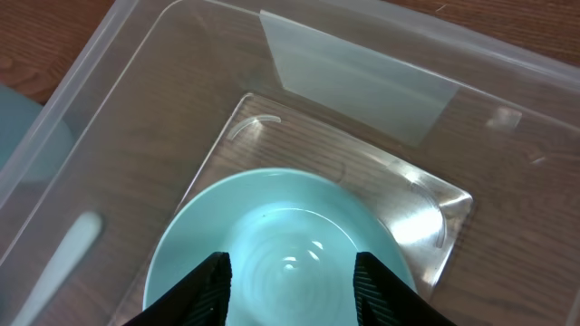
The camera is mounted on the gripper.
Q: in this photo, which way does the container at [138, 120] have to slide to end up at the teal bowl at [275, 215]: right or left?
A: right
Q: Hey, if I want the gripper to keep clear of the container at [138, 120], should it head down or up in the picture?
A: down
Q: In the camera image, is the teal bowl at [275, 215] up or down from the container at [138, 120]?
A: down
